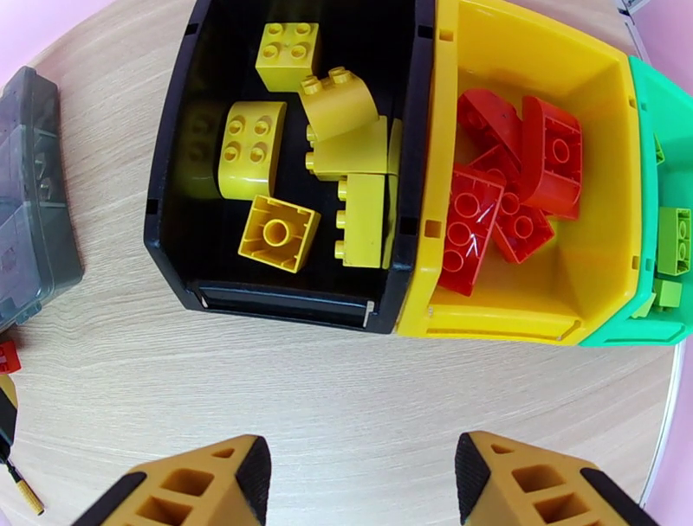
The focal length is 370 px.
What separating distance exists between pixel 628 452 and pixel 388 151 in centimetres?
35.3

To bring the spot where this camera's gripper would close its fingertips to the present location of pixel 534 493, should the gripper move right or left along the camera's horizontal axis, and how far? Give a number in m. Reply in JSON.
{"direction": "right", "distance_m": 0.033}

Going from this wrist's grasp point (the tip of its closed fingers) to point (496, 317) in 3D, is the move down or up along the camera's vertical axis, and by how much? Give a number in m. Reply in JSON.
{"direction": "up", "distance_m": 0.026}

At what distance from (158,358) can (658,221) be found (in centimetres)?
37.7

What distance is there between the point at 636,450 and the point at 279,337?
358 millimetres

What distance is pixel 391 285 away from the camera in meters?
0.155

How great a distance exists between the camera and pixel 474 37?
0.521 ft

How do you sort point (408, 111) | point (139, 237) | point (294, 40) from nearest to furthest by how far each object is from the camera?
point (408, 111) → point (294, 40) → point (139, 237)

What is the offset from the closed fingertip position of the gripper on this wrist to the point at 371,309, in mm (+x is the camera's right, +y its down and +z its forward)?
(5, -31, 88)

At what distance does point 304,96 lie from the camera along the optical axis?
16.4 cm

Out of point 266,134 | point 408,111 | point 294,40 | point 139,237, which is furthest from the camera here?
point 139,237

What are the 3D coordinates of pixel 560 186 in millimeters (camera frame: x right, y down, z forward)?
(106, -45, 163)

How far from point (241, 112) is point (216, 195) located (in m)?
0.052

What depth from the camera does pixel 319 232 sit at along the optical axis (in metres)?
0.213

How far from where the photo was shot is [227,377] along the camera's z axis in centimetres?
23.0

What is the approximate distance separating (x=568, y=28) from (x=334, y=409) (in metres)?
0.275

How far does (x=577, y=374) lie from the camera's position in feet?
0.757

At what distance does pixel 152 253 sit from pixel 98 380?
175 mm

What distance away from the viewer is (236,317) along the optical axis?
22.5cm

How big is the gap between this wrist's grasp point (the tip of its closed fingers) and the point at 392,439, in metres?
0.160

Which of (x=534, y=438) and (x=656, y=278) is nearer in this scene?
(x=656, y=278)

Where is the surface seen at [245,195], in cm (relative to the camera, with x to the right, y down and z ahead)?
(-6.5, -4.5, 20.2)

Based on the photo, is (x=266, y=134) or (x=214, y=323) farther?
(x=214, y=323)

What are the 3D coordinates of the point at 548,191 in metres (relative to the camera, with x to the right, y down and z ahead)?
(0.098, -0.041, 0.163)

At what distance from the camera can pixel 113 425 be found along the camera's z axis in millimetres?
235

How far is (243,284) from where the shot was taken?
17.9 cm
